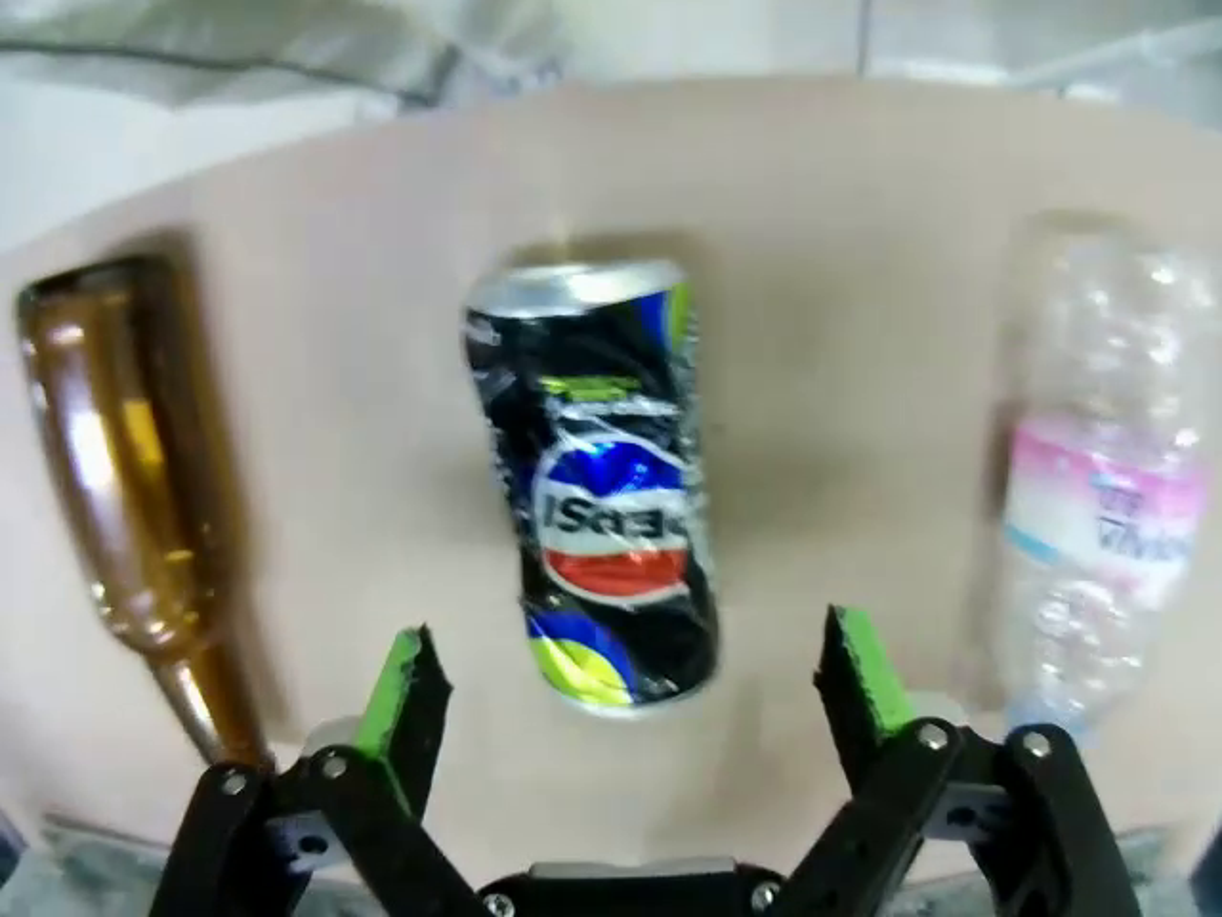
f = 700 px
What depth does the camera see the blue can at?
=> ~0.157 meters
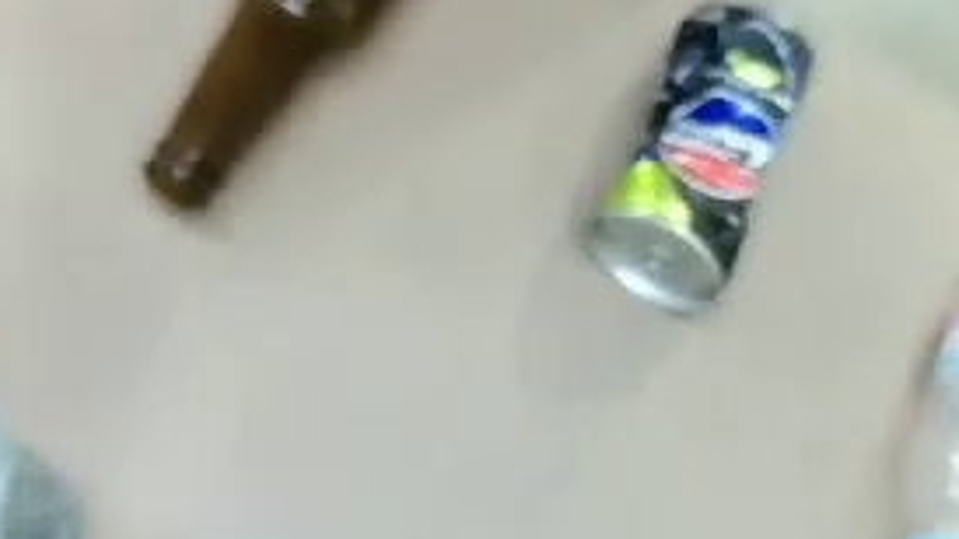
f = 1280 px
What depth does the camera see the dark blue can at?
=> ~0.422 meters
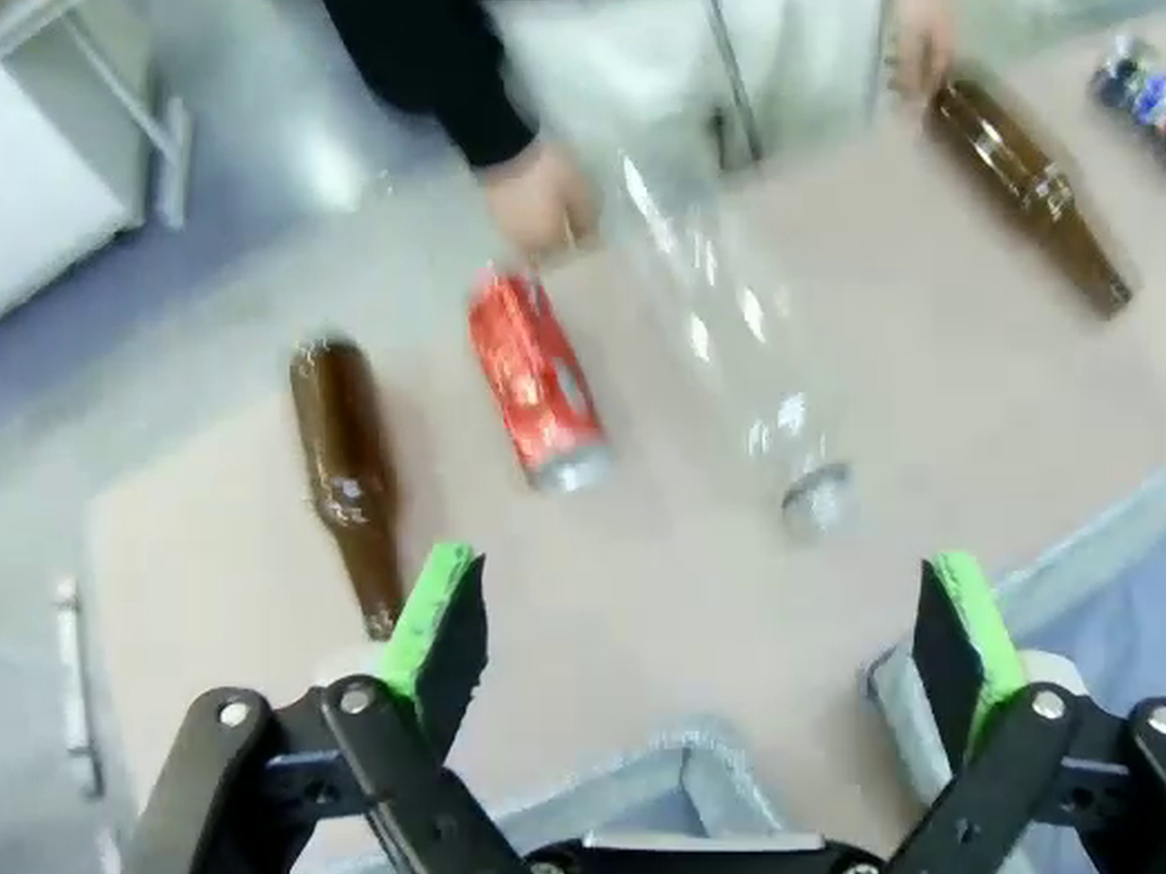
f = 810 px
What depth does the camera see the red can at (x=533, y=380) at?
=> ~0.456 meters
